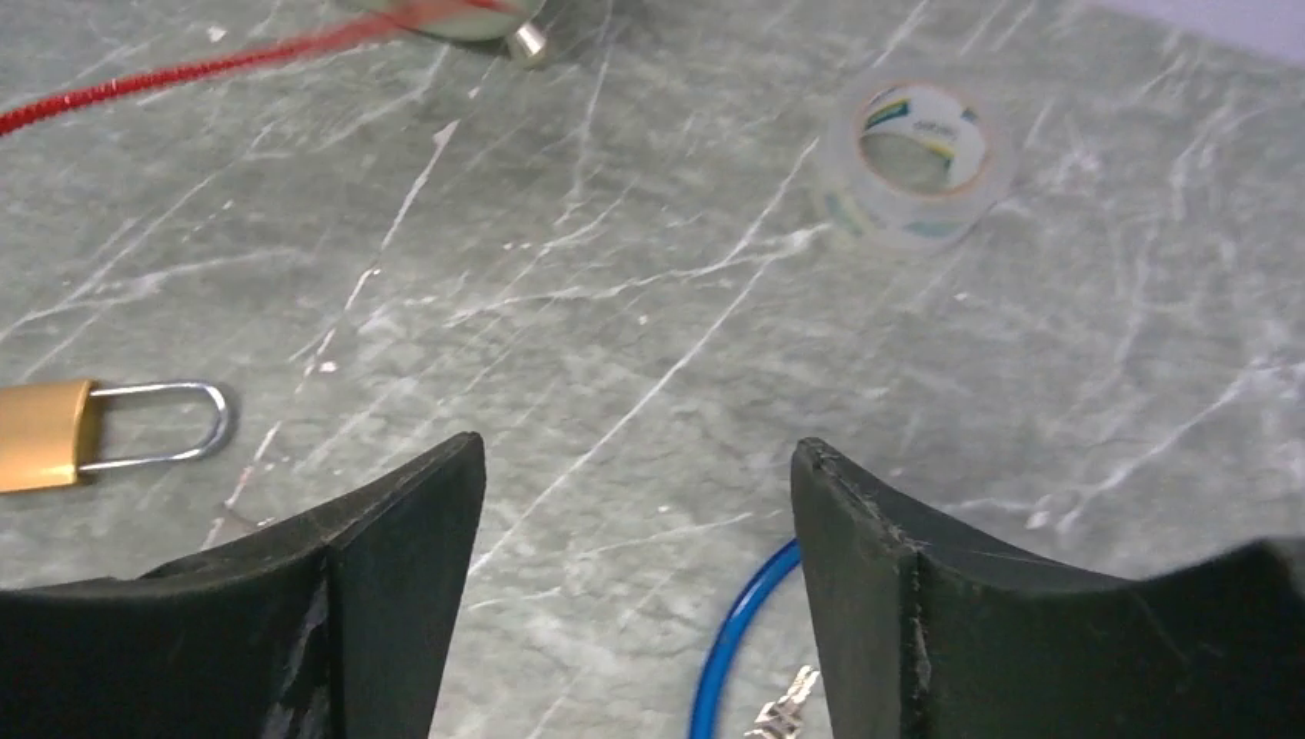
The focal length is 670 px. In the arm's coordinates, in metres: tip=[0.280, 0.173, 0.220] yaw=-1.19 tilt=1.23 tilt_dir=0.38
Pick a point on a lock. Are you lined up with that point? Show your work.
Lock: pixel (51, 411)
Spot straight below the gripper: (651, 545)
Gap right in the image ≈ -0.311 m
Gap up in the image ≈ 0.061 m
Image right, in the arm's axes = (cos(yaw), sin(yaw)) = (cos(-1.19), sin(-1.19)) = (0.372, -0.928)
Image up, in the arm's axes = (-sin(yaw), cos(yaw)) = (0.928, 0.372)
Move = gap right × image right + gap up × image up = -0.311 × (0.372, -0.928) + 0.061 × (0.928, 0.372) = (-0.059, 0.311) m
New position = tip + move = (0.280, 0.173) + (-0.059, 0.311) = (0.221, 0.484) m
Length of the move = √((-0.059)² + 0.311²) = 0.317 m
Lined up (within 0.02 m)? 0.317 ≥ 0.02, so no
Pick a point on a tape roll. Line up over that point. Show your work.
Tape roll: pixel (904, 116)
Spot straight below the gripper: (651, 545)
Gap right in the image ≈ 0.157 m
Gap up in the image ≈ 0.263 m
Image right, in the arm's axes = (cos(yaw), sin(yaw)) = (cos(-1.19), sin(-1.19)) = (0.372, -0.928)
Image up, in the arm's axes = (-sin(yaw), cos(yaw)) = (0.928, 0.372)
Move = gap right × image right + gap up × image up = 0.157 × (0.372, -0.928) + 0.263 × (0.928, 0.372) = (0.302, -0.048) m
New position = tip + move = (0.280, 0.173) + (0.302, -0.048) = (0.582, 0.125) m
Length of the move = √(0.302² + (-0.048)²) = 0.306 m
Already lined up (within 0.02 m)? 0.306 ≥ 0.02, so no
